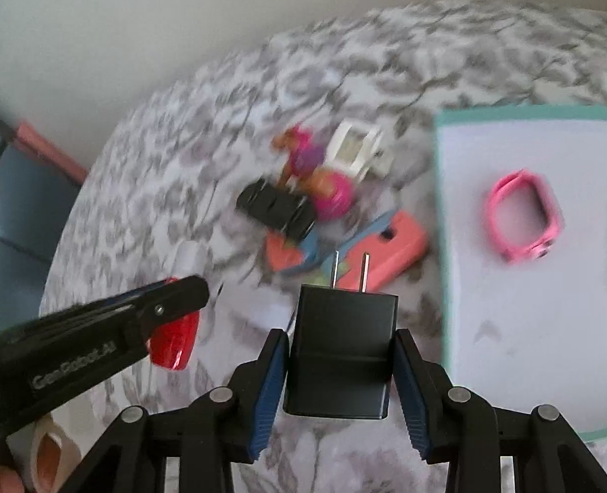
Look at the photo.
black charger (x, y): (x=340, y=353)
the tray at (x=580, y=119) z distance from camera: 157 millimeters
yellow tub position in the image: Yellow tub not visible
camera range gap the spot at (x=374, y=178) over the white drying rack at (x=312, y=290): No white drying rack in this image
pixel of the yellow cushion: Can't see any yellow cushion
